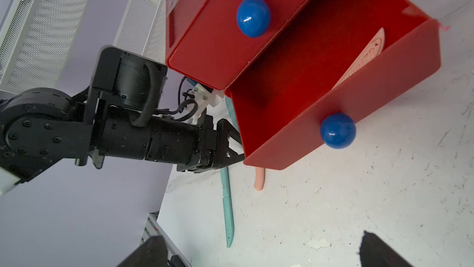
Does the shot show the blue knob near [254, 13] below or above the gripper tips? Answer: above
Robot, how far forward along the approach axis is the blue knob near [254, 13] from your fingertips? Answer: 13.5 cm
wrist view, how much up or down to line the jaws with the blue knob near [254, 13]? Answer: up: 9.0 cm
